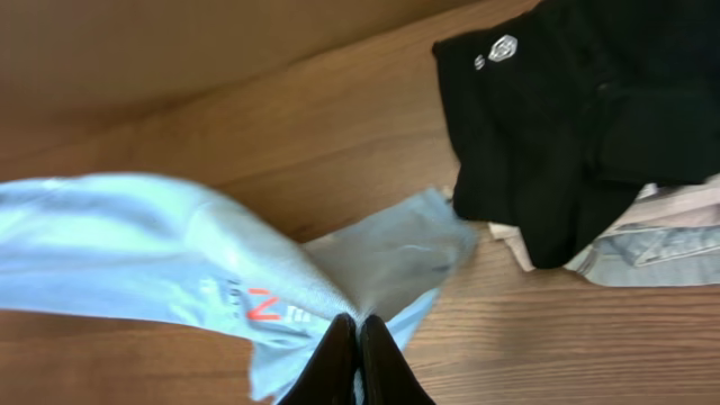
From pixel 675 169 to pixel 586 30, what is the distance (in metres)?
0.127

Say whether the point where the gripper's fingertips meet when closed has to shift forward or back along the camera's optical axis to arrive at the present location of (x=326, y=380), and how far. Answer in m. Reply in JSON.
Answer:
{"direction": "back", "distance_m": 0.035}

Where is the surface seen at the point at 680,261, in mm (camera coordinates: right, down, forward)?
(313, 59, 350)

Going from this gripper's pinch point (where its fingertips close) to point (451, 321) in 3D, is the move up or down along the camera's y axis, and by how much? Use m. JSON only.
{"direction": "down", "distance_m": 0.108}

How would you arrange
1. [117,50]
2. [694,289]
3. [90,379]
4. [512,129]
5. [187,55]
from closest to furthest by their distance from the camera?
[512,129] < [694,289] < [117,50] < [187,55] < [90,379]

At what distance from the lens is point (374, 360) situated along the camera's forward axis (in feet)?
0.220

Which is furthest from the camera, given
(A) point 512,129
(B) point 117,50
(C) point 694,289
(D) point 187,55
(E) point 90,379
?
(E) point 90,379

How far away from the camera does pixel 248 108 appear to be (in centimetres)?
58.3

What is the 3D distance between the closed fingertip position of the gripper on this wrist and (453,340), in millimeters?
376

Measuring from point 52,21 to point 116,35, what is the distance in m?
0.059

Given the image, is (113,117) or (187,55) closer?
(187,55)

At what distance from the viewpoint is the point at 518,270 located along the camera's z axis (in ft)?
1.367

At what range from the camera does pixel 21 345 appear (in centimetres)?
68.2

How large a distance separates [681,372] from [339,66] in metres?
0.533

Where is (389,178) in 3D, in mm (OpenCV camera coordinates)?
(44, -30, 485)

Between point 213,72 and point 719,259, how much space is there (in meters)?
0.653

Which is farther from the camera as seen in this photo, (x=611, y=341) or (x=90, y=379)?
(x=90, y=379)

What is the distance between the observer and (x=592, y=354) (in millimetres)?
380

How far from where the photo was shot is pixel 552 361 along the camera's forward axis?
0.391m

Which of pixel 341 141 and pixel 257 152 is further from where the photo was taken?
pixel 257 152

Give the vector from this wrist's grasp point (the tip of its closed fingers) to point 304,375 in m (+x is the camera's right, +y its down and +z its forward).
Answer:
(-0.009, -0.005, -0.032)

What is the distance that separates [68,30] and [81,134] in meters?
0.355

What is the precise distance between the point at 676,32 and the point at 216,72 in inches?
21.49

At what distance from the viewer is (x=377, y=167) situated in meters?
0.494

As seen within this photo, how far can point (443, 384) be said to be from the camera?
425 mm

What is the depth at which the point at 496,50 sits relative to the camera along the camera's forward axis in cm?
34.0

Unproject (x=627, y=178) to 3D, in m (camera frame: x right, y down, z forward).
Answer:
(0.193, -0.016, 0.258)
